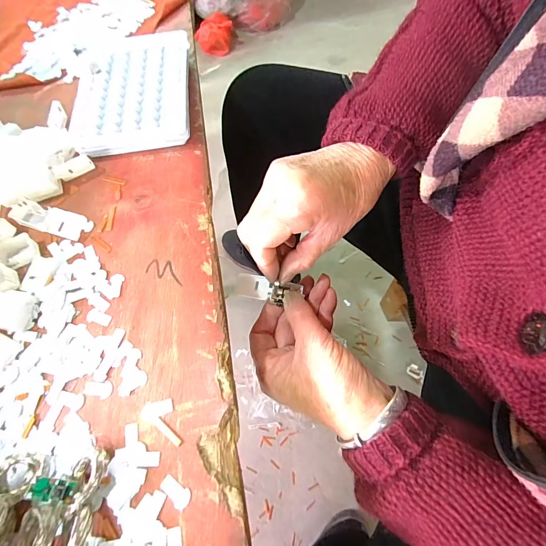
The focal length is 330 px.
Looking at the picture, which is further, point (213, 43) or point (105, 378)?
point (213, 43)

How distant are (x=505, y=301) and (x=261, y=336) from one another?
0.164 metres

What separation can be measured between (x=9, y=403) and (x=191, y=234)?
154 mm

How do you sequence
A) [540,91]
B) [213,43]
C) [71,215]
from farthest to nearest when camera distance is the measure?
[213,43]
[71,215]
[540,91]

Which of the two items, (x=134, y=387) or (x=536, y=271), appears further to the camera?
(x=134, y=387)

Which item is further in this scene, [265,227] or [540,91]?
[265,227]

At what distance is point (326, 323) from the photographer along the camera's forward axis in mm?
279

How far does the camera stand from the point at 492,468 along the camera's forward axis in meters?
0.178

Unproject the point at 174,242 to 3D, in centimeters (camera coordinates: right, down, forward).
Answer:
(-7.2, -2.3, 24.4)

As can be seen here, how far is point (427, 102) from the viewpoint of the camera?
24.6cm

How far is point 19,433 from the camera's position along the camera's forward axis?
196mm

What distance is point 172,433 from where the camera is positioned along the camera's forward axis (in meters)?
0.189

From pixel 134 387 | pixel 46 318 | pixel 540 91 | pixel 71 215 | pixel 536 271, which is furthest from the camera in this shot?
pixel 71 215

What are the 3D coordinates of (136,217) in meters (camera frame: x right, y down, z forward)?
(-0.104, -0.043, 0.255)

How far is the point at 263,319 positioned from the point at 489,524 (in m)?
0.183

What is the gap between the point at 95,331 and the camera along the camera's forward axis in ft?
0.718

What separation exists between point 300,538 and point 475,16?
0.764 meters

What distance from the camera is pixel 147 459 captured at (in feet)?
0.603

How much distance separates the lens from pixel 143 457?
0.184 meters

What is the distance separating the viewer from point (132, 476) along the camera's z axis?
18.1 cm

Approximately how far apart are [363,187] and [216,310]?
13.6cm

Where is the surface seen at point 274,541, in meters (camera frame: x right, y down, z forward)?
(0.004, 0.486, 0.601)

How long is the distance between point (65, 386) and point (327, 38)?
4.520ft
